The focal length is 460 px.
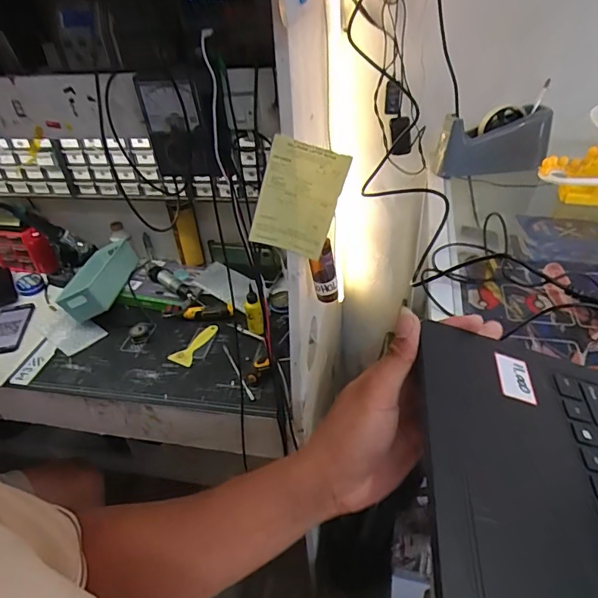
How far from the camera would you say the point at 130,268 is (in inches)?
41.44

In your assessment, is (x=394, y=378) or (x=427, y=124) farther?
(x=427, y=124)

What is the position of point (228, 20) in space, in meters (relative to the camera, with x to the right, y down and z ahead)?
(-0.080, -0.316, 0.525)

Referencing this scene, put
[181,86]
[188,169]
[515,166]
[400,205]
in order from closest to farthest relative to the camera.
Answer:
1. [181,86]
2. [188,169]
3. [515,166]
4. [400,205]

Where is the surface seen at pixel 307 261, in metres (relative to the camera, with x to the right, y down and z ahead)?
(0.014, -0.058, 0.720)

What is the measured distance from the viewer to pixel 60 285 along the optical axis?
1083mm

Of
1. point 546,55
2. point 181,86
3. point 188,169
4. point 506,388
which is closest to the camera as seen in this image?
point 506,388

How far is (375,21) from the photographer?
0.844 metres

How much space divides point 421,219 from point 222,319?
0.497 metres

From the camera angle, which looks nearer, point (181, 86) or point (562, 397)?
point (562, 397)

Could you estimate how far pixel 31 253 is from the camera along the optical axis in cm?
109.1

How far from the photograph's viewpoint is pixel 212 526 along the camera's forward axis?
0.337 metres

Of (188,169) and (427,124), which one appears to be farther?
(427,124)

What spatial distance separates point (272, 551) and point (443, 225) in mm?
518

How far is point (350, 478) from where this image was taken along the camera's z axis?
31.1 centimetres

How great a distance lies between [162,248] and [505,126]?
792 millimetres

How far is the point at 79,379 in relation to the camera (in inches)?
34.50

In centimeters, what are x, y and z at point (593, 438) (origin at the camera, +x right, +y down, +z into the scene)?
(19.5, 9.2, 30.6)

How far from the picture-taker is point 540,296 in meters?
0.563

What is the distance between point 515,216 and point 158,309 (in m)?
0.784

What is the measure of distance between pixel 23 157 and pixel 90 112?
32.3 centimetres

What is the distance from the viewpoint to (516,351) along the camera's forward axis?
13.69 inches

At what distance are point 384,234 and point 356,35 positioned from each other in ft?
1.409
